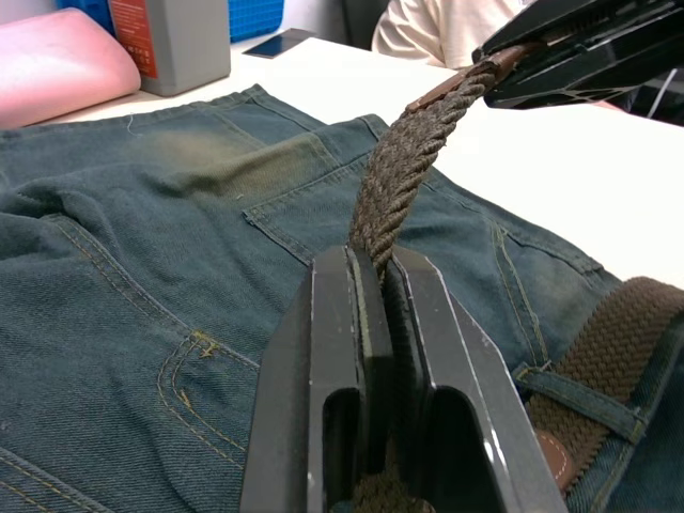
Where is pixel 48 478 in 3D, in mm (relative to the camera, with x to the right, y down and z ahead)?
(-110, 85, 160)

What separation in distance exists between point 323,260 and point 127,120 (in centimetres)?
41.8

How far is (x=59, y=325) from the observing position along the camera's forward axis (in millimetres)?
213

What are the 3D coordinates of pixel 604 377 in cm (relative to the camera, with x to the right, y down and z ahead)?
(12.2, 5.8, 19.4)

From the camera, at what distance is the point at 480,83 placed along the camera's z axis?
105 millimetres

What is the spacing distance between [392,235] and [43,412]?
0.180 metres

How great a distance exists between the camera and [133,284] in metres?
0.237

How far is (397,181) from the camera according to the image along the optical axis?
0.286 feet

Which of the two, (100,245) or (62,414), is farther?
(100,245)

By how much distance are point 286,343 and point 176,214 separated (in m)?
0.249

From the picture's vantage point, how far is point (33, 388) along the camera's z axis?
0.186 meters

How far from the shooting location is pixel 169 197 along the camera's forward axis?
30.4 cm

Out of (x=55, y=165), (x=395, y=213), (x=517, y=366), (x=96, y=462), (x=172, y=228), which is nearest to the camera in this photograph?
(x=395, y=213)

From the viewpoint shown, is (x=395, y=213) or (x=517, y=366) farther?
(x=517, y=366)

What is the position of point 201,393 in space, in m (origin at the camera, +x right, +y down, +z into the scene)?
(-0.061, 0.063, 0.189)

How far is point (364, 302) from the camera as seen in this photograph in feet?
0.225

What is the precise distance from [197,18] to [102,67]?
0.111m

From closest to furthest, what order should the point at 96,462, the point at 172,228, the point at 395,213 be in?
1. the point at 395,213
2. the point at 96,462
3. the point at 172,228

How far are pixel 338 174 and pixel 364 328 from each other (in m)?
0.307

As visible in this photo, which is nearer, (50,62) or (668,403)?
(668,403)

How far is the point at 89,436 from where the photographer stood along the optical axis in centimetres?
17.2

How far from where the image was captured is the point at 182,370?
19.7 centimetres

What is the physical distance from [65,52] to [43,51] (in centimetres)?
1.9
